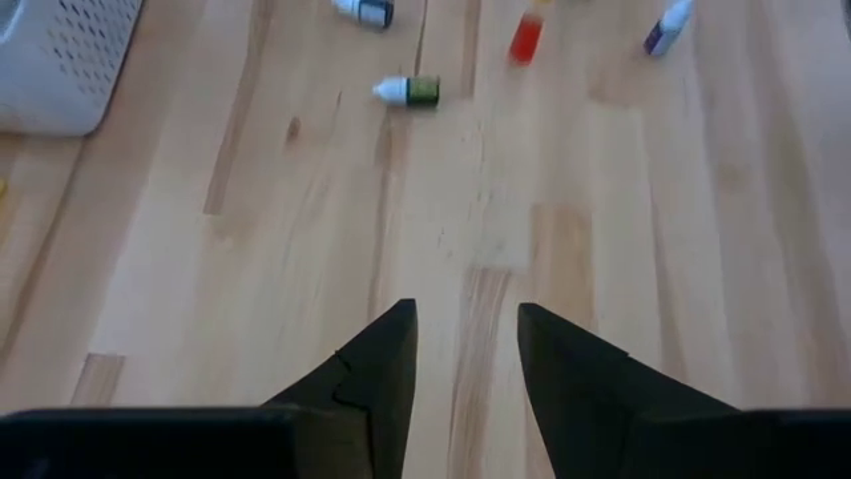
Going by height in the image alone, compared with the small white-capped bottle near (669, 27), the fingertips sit lower.
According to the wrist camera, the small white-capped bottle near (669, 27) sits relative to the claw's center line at 99 mm up.
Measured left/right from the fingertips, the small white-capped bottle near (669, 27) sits 169 mm right.
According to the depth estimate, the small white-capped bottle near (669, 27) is 319 mm from the camera.
